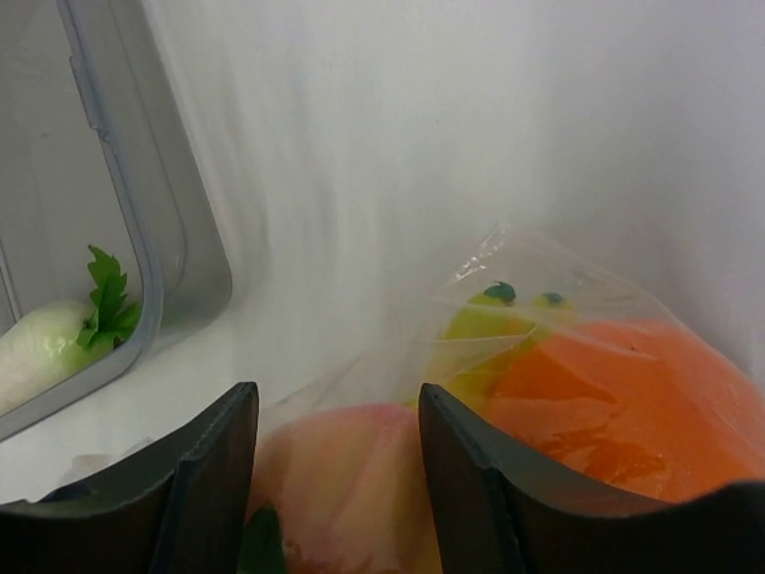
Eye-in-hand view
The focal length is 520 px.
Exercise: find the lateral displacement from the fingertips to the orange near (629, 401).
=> 0.089 m right
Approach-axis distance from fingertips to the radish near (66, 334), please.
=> 0.110 m
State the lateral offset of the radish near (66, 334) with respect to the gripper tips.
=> 0.159 m left
